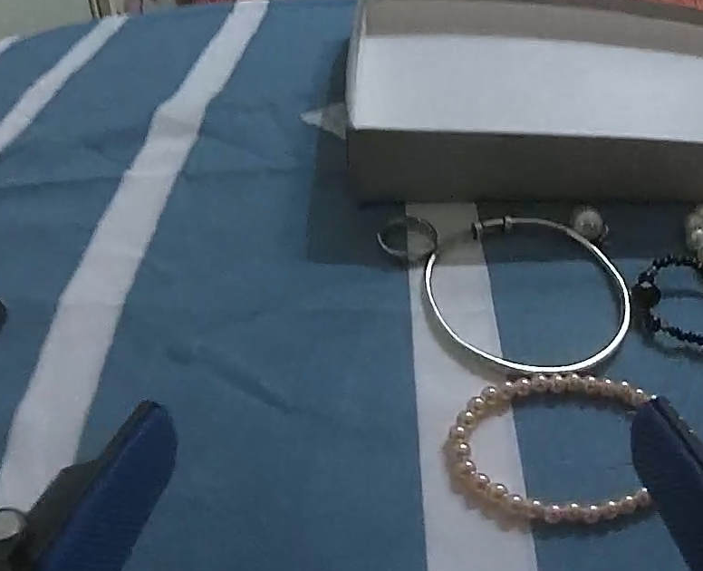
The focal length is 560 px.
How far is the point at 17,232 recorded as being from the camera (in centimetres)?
22.1

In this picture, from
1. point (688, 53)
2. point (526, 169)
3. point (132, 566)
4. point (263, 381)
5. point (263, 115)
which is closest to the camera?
point (132, 566)

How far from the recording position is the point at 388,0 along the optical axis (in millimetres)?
338

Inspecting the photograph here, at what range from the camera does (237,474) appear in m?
0.144

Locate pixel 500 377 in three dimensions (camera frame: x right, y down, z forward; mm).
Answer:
(44, 28, 161)

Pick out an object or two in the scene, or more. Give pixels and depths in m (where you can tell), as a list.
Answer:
- pearl earring (590, 225): 0.192 m
- small ring (406, 238)
- small pink pearl bracelet (544, 451)
- thin silver bangle (526, 297)

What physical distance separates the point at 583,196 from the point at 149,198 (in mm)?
183

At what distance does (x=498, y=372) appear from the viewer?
0.162 m

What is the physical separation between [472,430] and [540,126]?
6.67 inches

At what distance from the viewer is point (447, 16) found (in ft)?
1.106

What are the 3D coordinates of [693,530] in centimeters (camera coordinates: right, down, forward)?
(5.5, 4.2, 7.3)

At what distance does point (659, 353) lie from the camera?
16.0 centimetres

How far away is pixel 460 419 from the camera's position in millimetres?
150

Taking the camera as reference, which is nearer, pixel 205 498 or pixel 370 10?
pixel 205 498

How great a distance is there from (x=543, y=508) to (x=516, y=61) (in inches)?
10.58

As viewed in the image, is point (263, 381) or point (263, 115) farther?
point (263, 115)

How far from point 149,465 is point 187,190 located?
155mm

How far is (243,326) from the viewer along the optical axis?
179 mm
